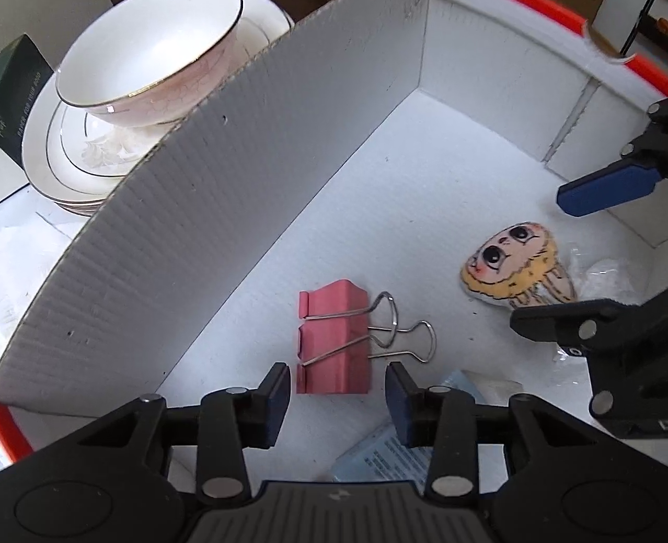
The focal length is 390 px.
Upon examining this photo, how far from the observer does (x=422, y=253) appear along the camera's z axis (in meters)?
0.21

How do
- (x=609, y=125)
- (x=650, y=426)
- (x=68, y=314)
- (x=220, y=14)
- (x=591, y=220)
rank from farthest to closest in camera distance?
1. (x=591, y=220)
2. (x=220, y=14)
3. (x=609, y=125)
4. (x=68, y=314)
5. (x=650, y=426)

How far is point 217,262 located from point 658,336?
0.566 ft

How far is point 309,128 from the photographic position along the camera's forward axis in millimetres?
173

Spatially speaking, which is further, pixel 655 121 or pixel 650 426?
pixel 655 121

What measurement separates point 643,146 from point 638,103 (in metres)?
0.04

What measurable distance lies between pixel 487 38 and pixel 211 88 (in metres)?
0.15

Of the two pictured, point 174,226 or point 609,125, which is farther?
point 609,125

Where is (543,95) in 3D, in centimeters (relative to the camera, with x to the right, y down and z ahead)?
(11.6, -9.8, 17.9)

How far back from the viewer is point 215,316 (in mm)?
200

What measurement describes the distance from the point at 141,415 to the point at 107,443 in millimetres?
12

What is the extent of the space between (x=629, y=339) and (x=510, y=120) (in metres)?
0.17

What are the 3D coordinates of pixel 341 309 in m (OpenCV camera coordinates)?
(0.003, 0.017, 0.173)

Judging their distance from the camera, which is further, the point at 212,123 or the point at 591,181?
the point at 591,181

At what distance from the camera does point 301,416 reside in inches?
7.12

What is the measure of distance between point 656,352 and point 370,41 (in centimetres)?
17.4

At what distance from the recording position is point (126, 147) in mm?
208

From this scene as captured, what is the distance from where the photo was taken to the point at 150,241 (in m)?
0.13

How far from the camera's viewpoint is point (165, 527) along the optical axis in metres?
0.05

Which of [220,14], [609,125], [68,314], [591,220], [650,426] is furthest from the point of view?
[591,220]

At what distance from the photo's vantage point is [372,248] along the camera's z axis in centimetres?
20.9

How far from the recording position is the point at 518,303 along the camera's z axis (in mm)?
167

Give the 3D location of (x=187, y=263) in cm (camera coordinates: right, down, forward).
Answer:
(-6.1, -0.4, 15.5)
